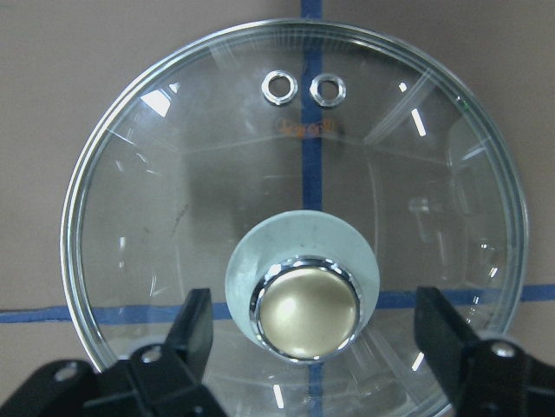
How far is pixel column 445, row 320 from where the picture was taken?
The depth is 0.122 m.
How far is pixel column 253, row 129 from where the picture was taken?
The depth is 0.204 m.
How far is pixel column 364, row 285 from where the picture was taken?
The depth is 0.165 m.
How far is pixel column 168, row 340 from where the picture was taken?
The depth is 0.112 m.
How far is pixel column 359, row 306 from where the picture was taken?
The depth is 0.150 m.
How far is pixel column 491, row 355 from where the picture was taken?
The depth is 0.101 m.
